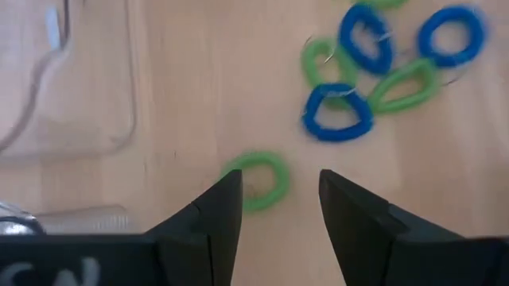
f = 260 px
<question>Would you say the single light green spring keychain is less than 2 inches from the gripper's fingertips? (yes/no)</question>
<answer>no</answer>
